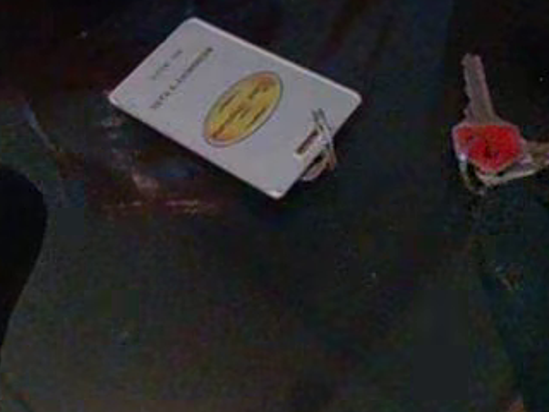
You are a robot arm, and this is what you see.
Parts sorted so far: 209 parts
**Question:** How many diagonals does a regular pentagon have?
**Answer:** A regular pentagon has five diagonals.

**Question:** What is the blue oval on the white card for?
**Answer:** The oval is yellow, not blue.

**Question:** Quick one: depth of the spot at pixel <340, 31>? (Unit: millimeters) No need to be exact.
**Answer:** 277 mm

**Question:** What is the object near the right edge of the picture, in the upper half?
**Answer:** It is a metal key with a red part at its head.

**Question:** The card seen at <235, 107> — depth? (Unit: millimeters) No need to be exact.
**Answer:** 257 mm

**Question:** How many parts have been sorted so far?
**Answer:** 209 parts

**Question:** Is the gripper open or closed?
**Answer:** Can't tell; its jaws aren't clearly visible.

